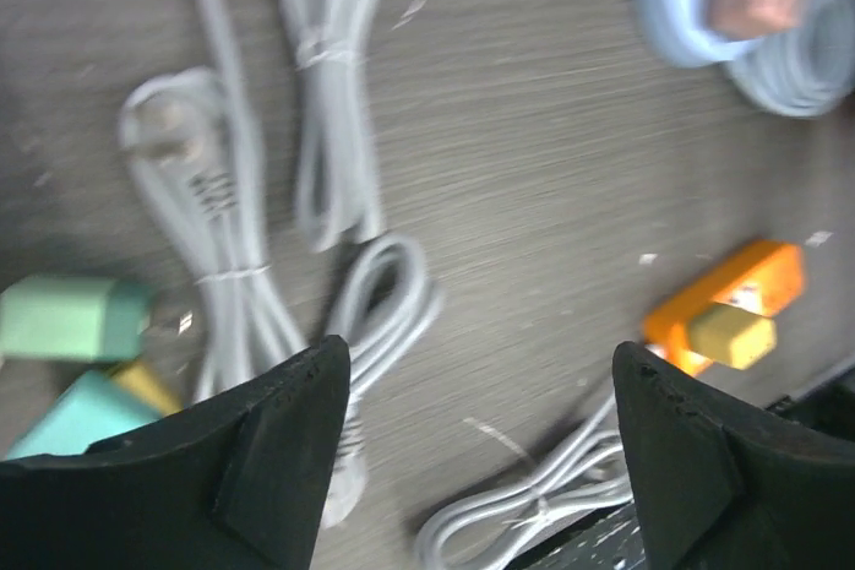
> Which side of the teal plug at pixel (96, 411) do I nudge, left or right, so it ends up closer to the middle of the image?
(a) left (b) right
a
> Suppose a depth sensor read the yellow plug at pixel (730, 331) as exactly as far away as the teal plug at pixel (96, 411), and the reading for the teal plug at pixel (96, 411) was accurate. Was the reading for the yellow plug at pixel (730, 331) too low or too high?
(a) too low (b) too high
a
> After spinning the image half a turn, is the teal plug at pixel (96, 411) on the left-hand side?
(a) yes (b) no
b
> Explaining to a person looking back at the camera: is the green plug at pixel (74, 319) on their left or right relative to the yellow plug at pixel (730, 331)?
(a) right (b) left
a
> If a spotlight crossed the photo starting at the right edge, would it light the green plug at pixel (74, 319) after or before lighting the centre?
(a) after (b) before
a
> If I flick the yellow plug at pixel (730, 331) sideways toward whichever left-or-right border of the image is closest, does it go left or right?
(a) right (b) left
a
